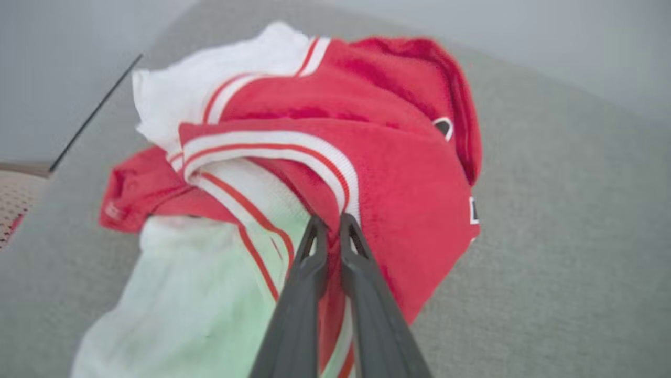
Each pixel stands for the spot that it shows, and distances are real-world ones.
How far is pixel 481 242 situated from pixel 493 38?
33.4 cm

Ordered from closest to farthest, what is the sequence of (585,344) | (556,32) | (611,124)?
(585,344) → (611,124) → (556,32)

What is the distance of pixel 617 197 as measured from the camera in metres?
0.196

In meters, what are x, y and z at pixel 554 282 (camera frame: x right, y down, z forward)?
(0.145, 0.067, 0.163)

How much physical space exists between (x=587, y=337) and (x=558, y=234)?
65 millimetres

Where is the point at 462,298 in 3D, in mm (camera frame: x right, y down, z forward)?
(78, 72, 154)

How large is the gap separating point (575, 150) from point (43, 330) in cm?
40.0

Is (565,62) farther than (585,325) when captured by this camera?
Yes

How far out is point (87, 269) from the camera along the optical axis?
157 mm

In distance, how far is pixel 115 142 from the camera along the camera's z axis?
0.637ft

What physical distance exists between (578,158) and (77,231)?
37.9 cm

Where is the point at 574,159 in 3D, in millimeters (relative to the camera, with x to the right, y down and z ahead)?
(201, -17, 208)

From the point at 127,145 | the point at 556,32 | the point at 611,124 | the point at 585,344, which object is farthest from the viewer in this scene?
the point at 556,32

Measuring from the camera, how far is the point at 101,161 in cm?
18.8

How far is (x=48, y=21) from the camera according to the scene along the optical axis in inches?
17.41

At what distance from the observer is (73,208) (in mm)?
173

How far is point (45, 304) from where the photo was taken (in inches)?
5.90

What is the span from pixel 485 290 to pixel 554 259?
0.059m

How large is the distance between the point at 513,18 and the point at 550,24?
47 millimetres

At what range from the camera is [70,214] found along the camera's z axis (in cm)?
17.2

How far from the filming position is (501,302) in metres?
0.155

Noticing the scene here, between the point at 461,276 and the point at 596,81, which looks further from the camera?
the point at 596,81
